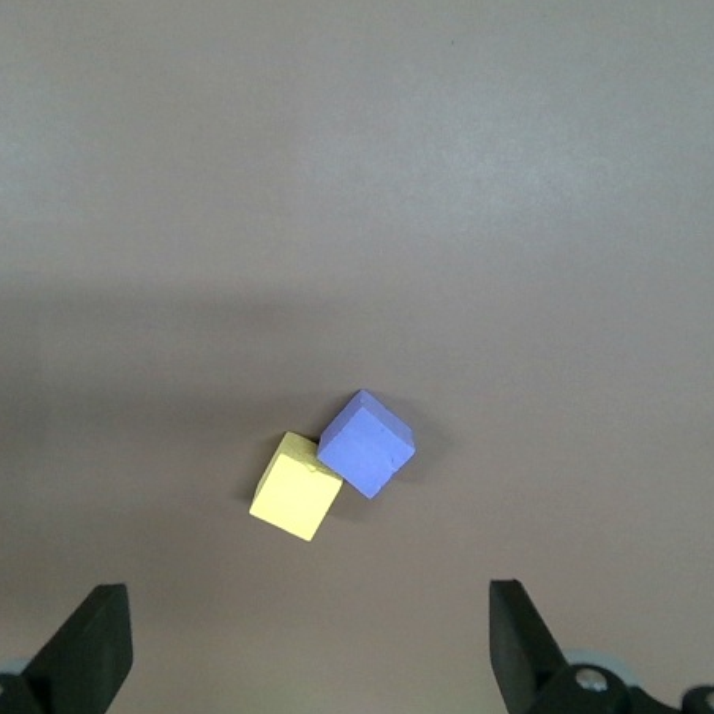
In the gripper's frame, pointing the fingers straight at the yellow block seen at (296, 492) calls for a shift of 3.2 cm left and 8.4 cm down.
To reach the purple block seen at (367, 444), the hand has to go right.
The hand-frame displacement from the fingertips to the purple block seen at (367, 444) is 2.7 cm right, 4.1 cm down and 33.5 cm forward.
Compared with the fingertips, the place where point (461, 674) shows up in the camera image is lower.
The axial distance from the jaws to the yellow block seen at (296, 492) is 34.4 cm.
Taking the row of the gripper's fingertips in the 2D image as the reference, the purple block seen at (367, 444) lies above it.
